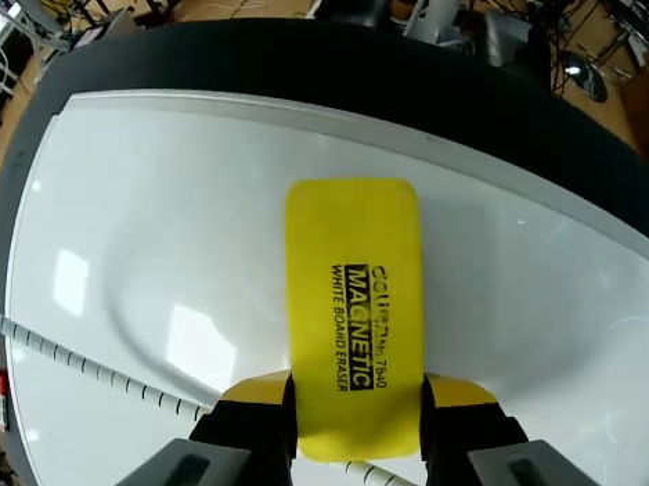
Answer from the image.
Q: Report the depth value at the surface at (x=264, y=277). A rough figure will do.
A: around 13 cm
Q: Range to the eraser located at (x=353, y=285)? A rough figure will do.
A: around 9 cm
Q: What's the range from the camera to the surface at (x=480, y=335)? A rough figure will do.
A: around 12 cm
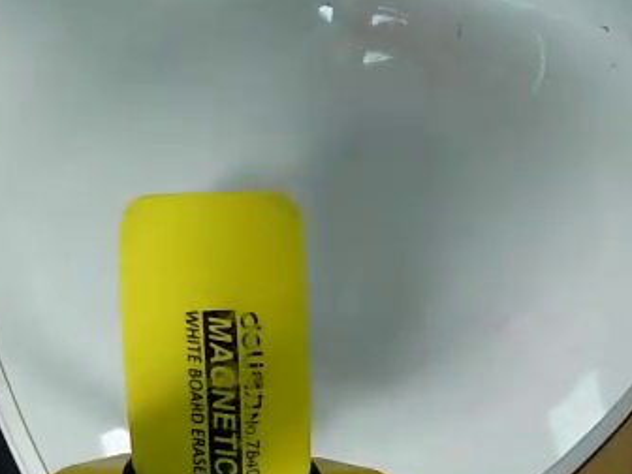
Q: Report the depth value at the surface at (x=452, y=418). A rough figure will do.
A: around 18 cm
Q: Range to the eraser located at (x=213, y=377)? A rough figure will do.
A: around 9 cm
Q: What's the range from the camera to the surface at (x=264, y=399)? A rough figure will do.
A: around 9 cm
